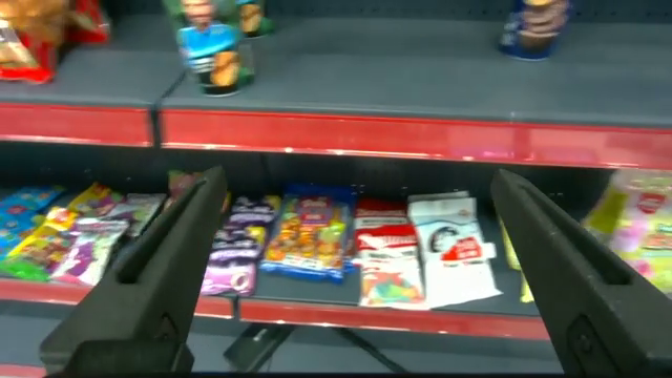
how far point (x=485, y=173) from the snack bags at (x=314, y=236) 40.3 cm
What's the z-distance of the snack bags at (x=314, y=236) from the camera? 69.8 cm
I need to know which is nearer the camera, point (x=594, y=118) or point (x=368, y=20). point (x=594, y=118)
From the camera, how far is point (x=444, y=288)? 64.1 cm
